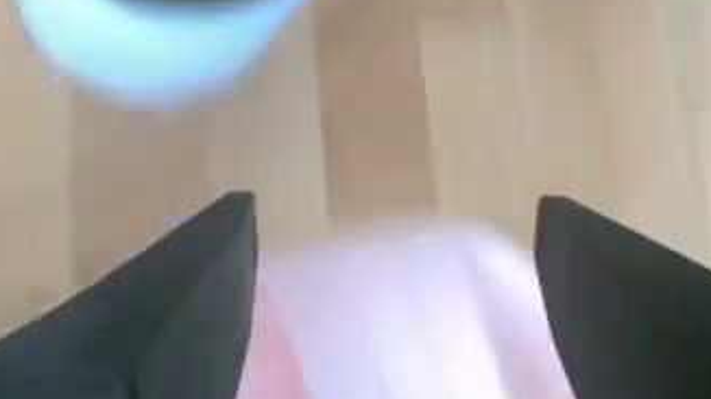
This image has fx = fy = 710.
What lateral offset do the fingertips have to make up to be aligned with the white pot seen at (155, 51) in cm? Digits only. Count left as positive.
6.9
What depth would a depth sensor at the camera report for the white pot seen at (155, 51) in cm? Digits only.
22.7
